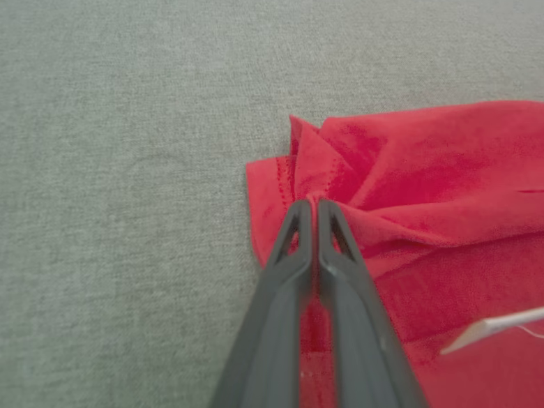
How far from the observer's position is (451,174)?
0.421 ft

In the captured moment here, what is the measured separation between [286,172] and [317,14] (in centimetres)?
14.4

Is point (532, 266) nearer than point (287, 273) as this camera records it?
No

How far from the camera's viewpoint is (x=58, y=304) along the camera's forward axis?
0.113 meters

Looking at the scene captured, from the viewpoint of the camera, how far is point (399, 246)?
0.116m

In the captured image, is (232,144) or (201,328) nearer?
(201,328)

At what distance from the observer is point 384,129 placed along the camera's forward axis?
12.8 centimetres

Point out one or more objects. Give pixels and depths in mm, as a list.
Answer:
- tag (509, 321): 110 mm

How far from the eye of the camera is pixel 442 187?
127 millimetres

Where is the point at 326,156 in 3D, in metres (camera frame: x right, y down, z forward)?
(0.020, -0.018, 0.125)

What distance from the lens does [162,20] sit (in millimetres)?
200

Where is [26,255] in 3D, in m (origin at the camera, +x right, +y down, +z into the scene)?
(-0.081, 0.017, 0.120)

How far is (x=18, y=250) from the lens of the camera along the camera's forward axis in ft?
0.395

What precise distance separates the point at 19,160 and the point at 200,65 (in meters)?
0.090

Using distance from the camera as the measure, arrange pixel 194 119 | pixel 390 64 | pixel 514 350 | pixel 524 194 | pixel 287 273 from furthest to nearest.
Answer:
1. pixel 390 64
2. pixel 194 119
3. pixel 524 194
4. pixel 514 350
5. pixel 287 273

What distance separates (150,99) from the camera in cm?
16.0

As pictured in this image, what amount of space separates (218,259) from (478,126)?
0.115m

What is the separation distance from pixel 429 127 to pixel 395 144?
1.7 centimetres
